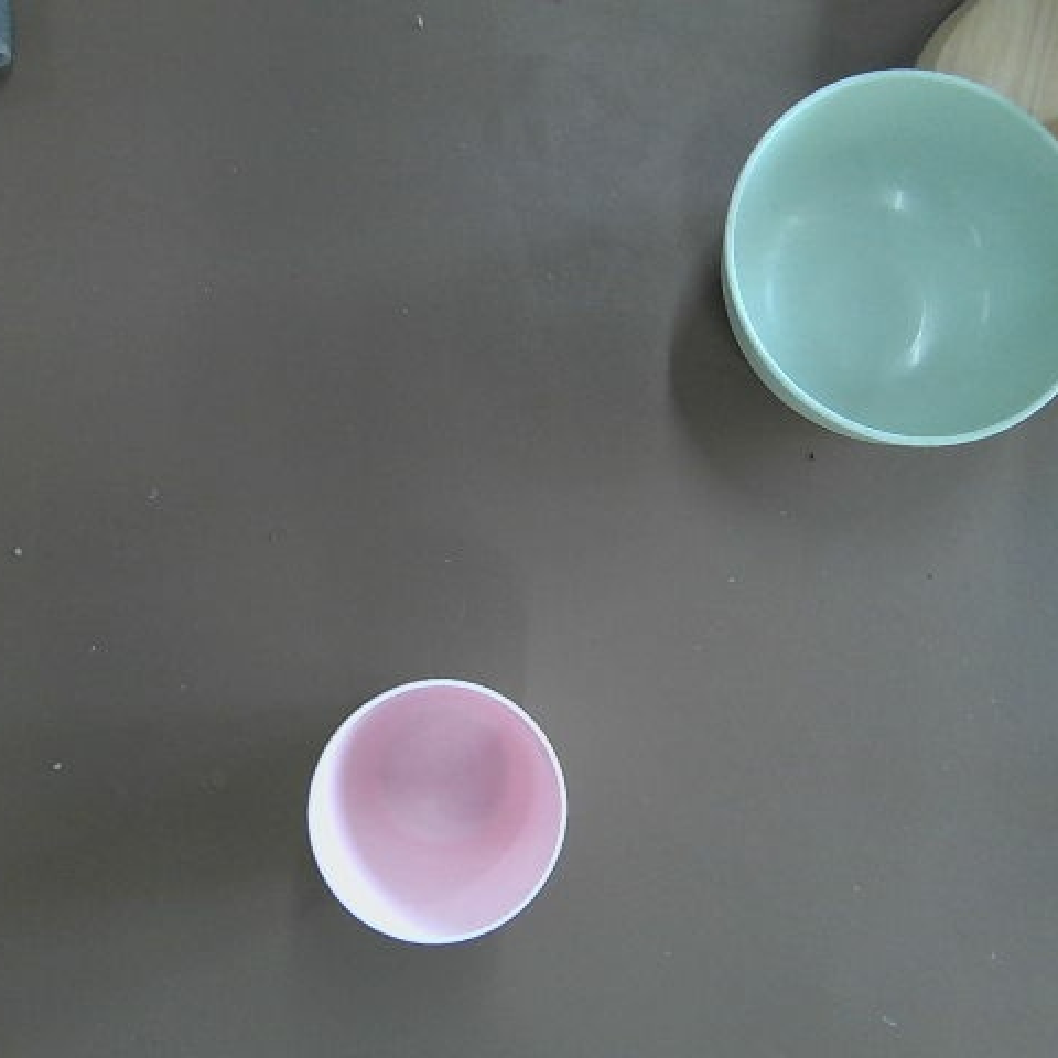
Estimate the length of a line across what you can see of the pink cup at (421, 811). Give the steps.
Physical span: about 7.6 cm
Endpoints: (309, 811), (565, 811)
Span in the image = 565 - 309 = 256 px
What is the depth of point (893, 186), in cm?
38.9
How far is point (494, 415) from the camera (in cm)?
39.7
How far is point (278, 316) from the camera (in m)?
0.397
